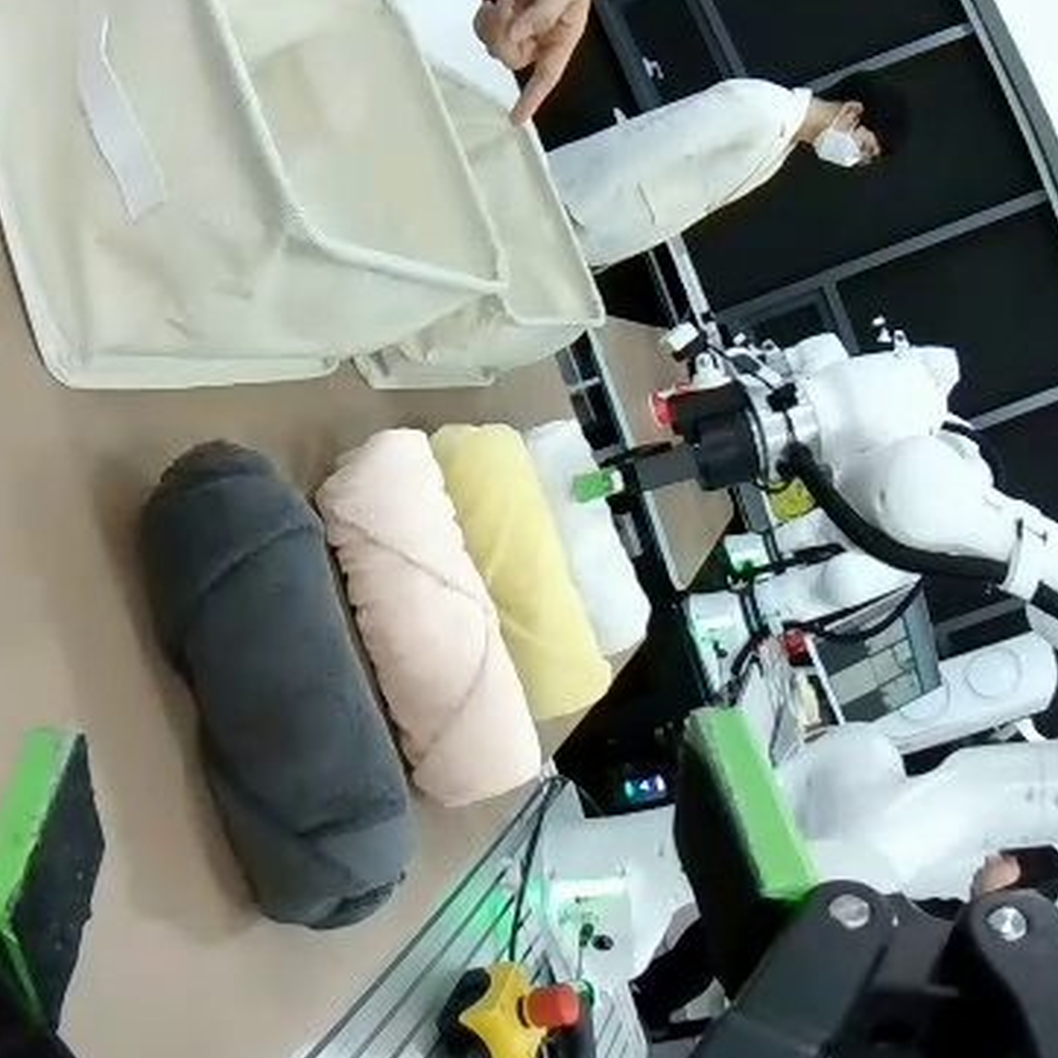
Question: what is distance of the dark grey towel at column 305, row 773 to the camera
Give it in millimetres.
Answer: Around 414 millimetres.

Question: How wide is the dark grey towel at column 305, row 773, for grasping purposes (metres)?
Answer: 0.071 metres wide.

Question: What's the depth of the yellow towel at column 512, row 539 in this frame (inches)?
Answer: The yellow towel at column 512, row 539 sits about 28.8 inches away.

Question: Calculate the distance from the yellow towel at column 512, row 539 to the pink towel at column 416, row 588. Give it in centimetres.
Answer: Best guess: 16.8 centimetres.

